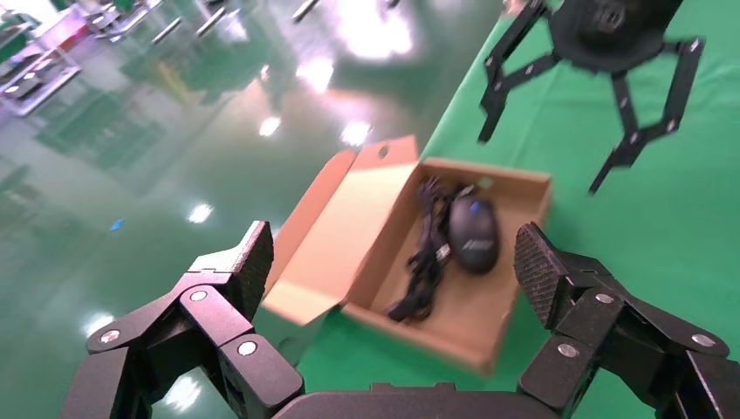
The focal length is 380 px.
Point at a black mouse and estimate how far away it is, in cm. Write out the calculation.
Position in the image: (474, 226)
Edges: (473, 195), (473, 272)
Size in the image = 272 - 195 = 77 px
Real size ≈ 9.5 cm
Depth = focal length · real size / size in the image = 380 · 9.5 / 77 = 46.9 cm
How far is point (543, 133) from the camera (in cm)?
55.8
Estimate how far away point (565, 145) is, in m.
0.530
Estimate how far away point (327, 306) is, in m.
0.501
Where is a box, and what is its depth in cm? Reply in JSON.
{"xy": [346, 242], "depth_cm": 57.7}
